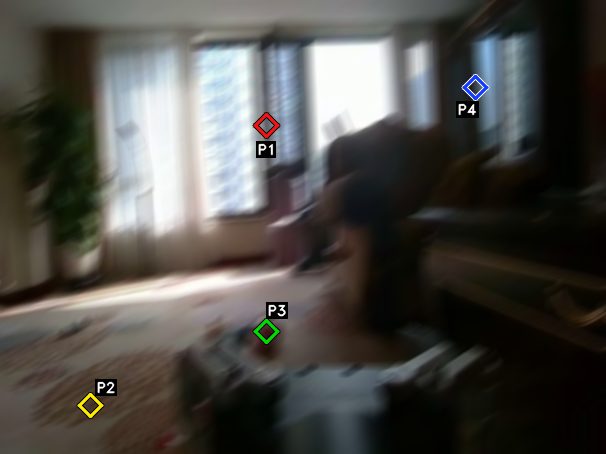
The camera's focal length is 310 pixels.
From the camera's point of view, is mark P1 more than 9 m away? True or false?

false

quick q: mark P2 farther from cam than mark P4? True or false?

false

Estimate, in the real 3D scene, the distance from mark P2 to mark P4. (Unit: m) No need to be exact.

4.2 m

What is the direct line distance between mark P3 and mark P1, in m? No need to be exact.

3.1 m

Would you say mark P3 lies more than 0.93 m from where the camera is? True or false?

true

